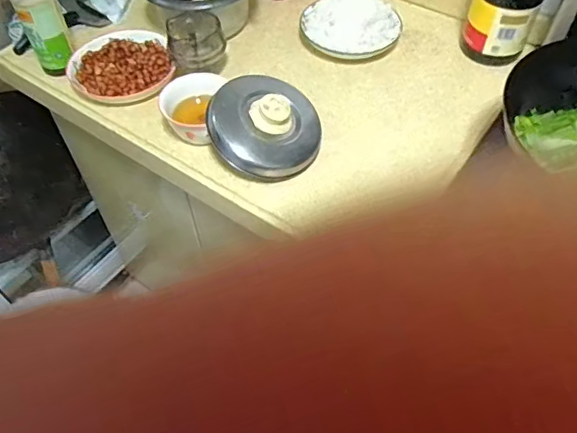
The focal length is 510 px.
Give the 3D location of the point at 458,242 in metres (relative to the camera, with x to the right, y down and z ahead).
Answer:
(0.235, 0.036, 0.705)

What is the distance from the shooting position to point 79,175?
1099mm

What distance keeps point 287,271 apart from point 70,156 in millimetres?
593

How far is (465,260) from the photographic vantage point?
0.701m

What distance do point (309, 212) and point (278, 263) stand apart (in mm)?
93

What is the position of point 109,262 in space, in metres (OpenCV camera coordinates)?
(-0.465, 0.120, 1.321)

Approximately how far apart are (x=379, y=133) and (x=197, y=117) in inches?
10.84

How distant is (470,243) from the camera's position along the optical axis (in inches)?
27.80

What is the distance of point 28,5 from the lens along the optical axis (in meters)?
0.769

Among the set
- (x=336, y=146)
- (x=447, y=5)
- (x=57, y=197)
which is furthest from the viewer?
(x=57, y=197)

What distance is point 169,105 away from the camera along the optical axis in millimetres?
732

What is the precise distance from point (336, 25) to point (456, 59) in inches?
8.53

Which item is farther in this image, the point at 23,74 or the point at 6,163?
the point at 6,163

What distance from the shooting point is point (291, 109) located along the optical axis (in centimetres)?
73.1

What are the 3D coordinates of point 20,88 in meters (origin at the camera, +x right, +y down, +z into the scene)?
(-0.470, -0.225, 0.894)

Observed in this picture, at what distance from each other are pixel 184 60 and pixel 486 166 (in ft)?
1.634

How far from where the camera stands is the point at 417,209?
28.11 inches

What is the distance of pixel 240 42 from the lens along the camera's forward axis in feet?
3.014

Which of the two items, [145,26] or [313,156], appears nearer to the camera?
[313,156]

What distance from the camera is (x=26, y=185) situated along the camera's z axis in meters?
1.017

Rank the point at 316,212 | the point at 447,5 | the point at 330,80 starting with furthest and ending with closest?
the point at 447,5 > the point at 330,80 > the point at 316,212

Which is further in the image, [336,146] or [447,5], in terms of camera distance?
[447,5]

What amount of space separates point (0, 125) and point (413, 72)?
754mm
